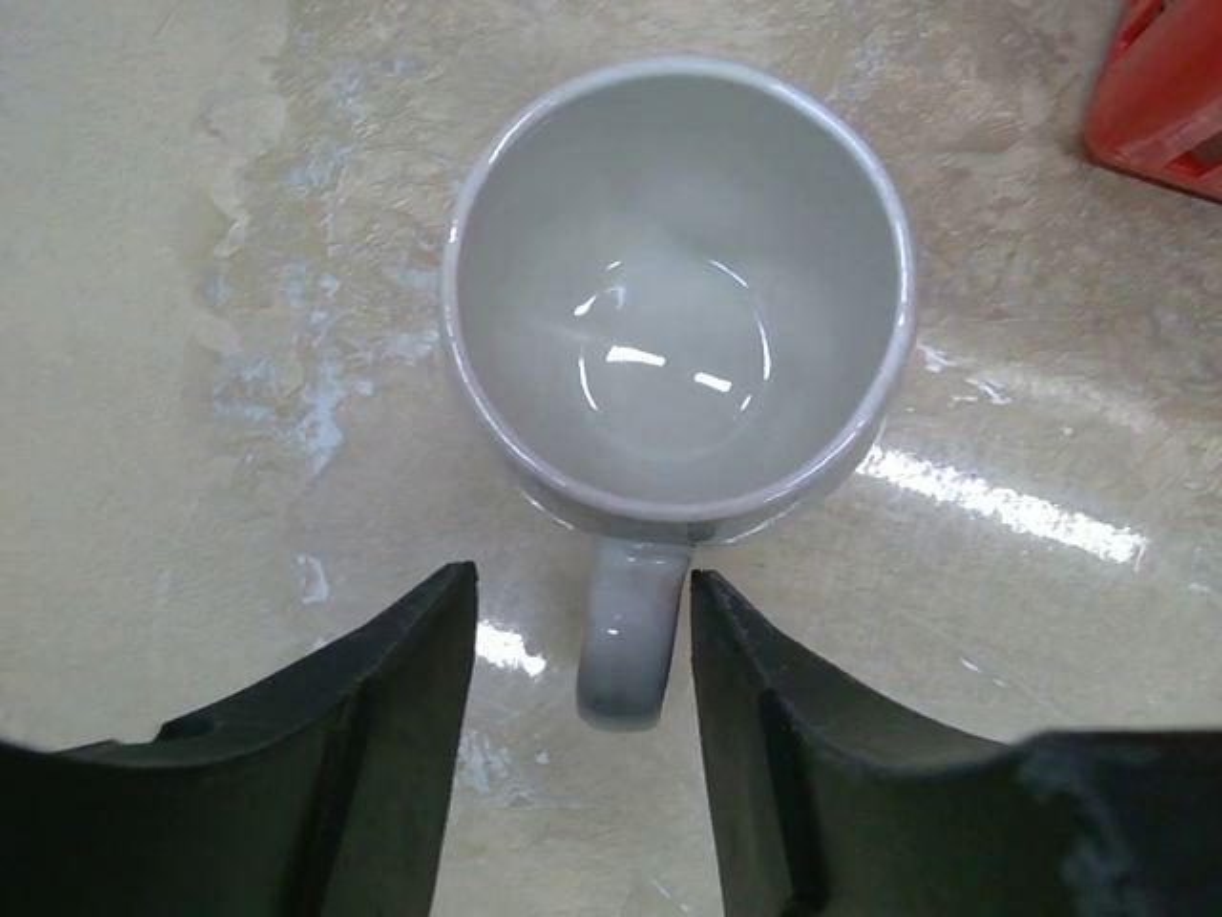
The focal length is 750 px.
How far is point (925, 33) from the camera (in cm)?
20.2
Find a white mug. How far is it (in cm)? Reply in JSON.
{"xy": [676, 272], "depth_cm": 16.3}
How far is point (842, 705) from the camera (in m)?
0.08
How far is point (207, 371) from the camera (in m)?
0.22
